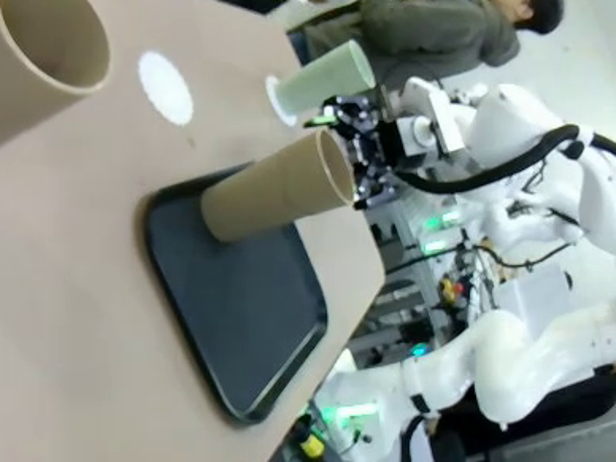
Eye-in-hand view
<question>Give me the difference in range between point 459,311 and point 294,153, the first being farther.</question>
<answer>84.0 inches.</answer>
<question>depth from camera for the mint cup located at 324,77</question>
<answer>35.2 inches.</answer>
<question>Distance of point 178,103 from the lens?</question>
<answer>26.2 inches.</answer>
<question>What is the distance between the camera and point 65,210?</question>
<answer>17.7 inches.</answer>
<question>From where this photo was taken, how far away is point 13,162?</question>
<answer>16.5 inches.</answer>
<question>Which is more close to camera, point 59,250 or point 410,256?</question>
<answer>Point 59,250.</answer>
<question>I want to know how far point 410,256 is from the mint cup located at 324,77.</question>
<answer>73.4 inches.</answer>
